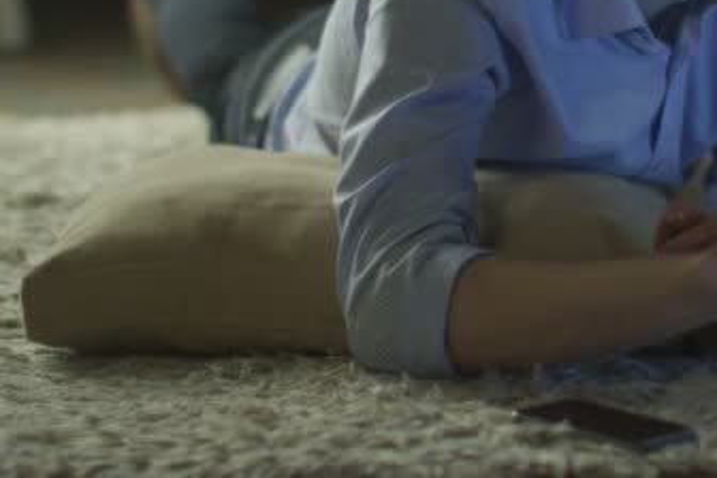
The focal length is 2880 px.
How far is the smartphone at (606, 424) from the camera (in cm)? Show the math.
Opposite edges: (532, 405), (684, 443)
Real span across the line of sight ≈ 11.8 cm
Span in the image = √((684 − 532)² + (443 − 405)²) = 157 px
Depth = focal length × real span ÷ span in the image = 2880 × 11.8 ÷ 157 = 216.5 cm
